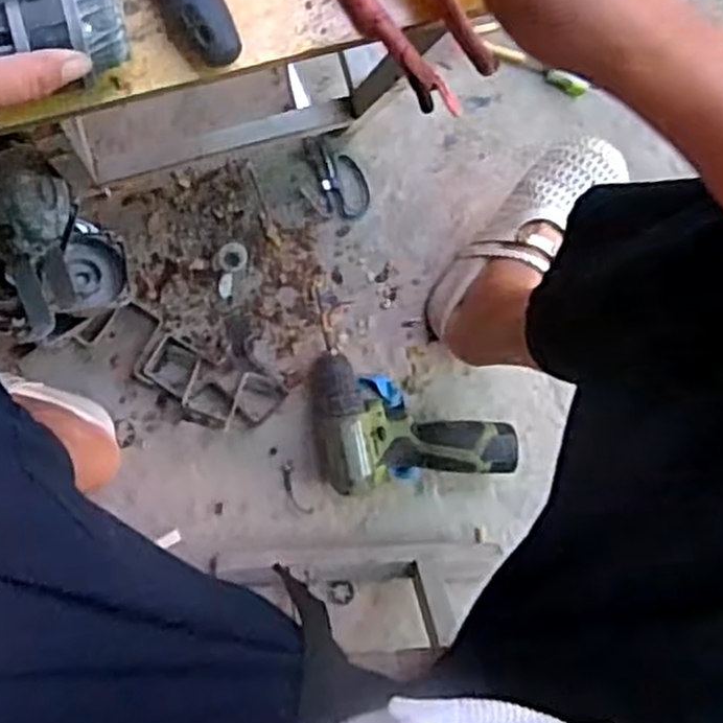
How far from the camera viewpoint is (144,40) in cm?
40.9

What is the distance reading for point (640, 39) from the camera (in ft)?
1.155

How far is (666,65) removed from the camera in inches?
13.85

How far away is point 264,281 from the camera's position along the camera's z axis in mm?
865

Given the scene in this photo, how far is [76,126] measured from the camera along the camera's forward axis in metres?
0.702

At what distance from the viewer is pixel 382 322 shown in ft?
2.952

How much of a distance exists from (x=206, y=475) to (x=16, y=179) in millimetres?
378

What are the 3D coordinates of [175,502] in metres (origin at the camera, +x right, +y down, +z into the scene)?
(-0.192, 0.139, 0.855)

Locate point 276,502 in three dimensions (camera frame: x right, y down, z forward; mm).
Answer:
(-92, 140, 884)

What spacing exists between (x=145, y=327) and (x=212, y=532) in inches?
8.46

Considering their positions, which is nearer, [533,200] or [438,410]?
[533,200]

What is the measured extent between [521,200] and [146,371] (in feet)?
1.372

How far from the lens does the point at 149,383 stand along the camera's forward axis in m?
0.848

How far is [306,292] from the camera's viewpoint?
34.40 inches

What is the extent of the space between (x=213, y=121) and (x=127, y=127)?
0.092m

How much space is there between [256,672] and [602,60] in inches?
13.99

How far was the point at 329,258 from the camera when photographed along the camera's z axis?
0.878m

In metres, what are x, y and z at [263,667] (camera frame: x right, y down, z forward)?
(-0.056, 0.160, 0.477)

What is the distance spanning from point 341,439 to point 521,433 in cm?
21.9
